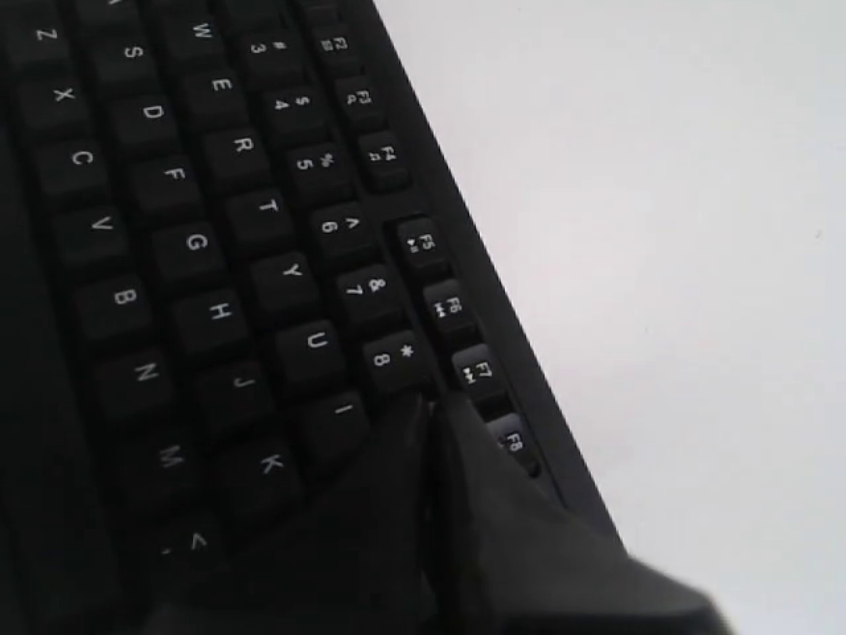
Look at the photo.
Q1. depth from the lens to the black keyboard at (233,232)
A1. Around 16.2 cm

